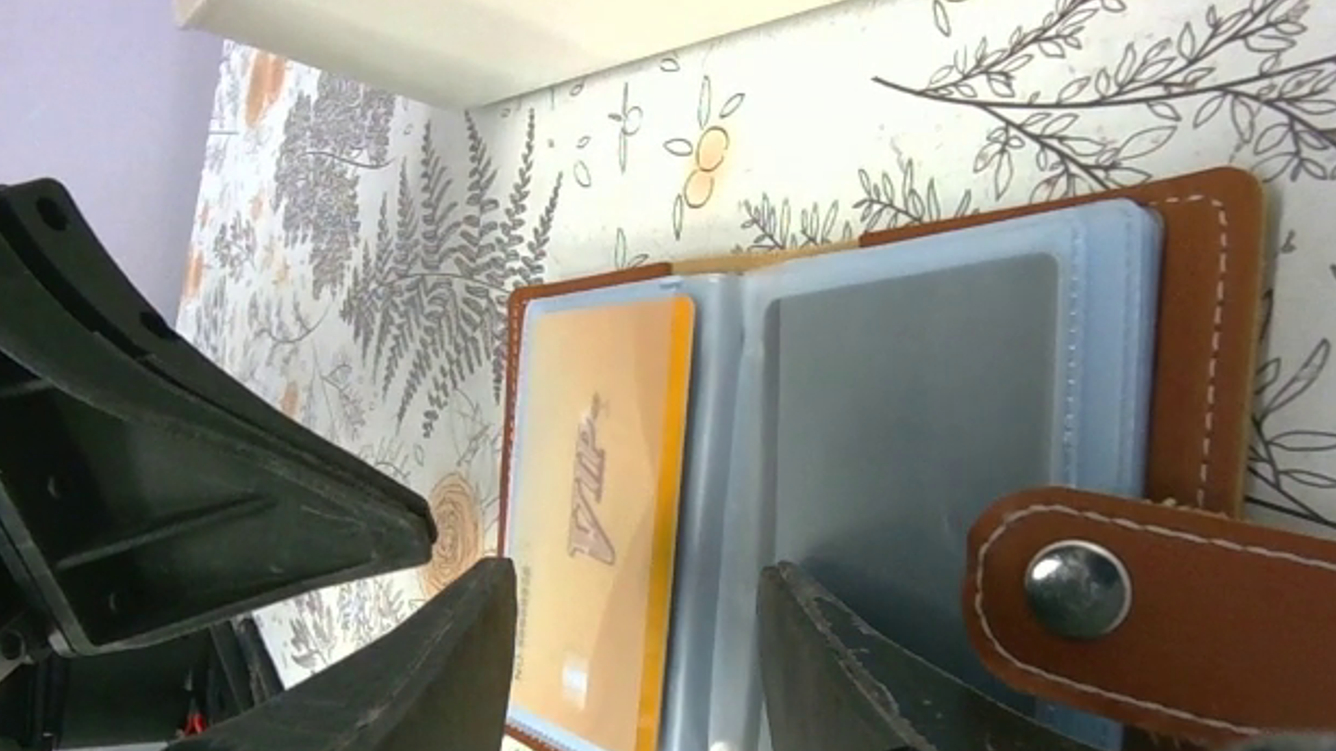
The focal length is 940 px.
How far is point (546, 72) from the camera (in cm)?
22.1
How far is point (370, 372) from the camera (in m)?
0.326
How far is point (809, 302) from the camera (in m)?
0.147
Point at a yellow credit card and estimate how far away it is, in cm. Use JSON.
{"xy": [602, 370], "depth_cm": 18.5}
